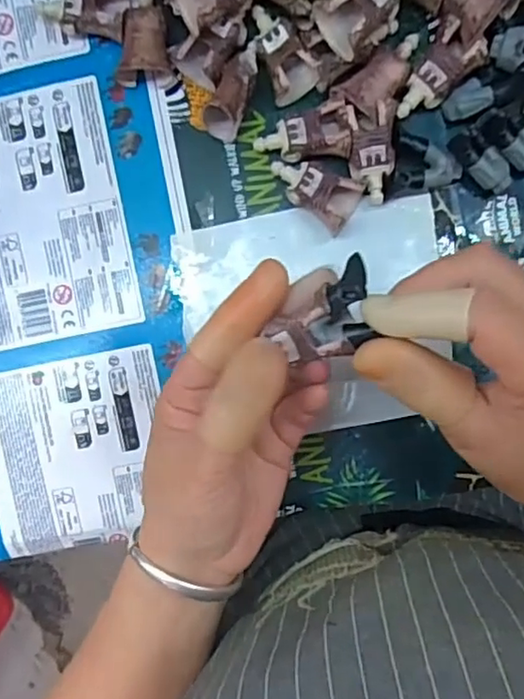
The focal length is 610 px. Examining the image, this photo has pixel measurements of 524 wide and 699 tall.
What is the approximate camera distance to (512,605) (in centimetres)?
22.3

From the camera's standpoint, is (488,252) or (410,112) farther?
(410,112)

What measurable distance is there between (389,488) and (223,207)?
18.0 cm

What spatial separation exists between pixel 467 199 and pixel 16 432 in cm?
28.3

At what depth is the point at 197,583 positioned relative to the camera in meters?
0.28

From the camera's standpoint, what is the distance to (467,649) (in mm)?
206

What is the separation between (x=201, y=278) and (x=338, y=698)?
224mm

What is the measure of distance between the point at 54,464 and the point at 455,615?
232 mm

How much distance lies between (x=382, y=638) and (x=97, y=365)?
212 millimetres

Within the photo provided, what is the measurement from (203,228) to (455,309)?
17.0cm

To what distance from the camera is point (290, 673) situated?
0.687ft

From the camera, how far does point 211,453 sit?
0.25m

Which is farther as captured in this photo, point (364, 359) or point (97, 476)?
point (97, 476)

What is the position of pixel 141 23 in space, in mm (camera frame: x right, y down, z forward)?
(-62, -164, 331)

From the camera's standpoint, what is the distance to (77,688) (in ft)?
0.95

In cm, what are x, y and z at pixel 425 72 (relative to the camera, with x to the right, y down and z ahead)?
(8.2, -13.7, 32.6)

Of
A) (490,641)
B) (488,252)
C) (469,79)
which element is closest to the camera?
(490,641)

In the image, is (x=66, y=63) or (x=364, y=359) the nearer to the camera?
(x=364, y=359)

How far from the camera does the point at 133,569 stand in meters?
0.28

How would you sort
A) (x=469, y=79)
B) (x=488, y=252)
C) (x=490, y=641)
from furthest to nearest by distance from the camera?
(x=469, y=79) → (x=488, y=252) → (x=490, y=641)

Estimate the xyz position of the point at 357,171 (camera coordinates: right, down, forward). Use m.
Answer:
(0.049, -0.091, 0.331)

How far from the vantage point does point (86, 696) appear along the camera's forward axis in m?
0.29

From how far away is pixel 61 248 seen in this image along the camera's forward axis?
348 mm
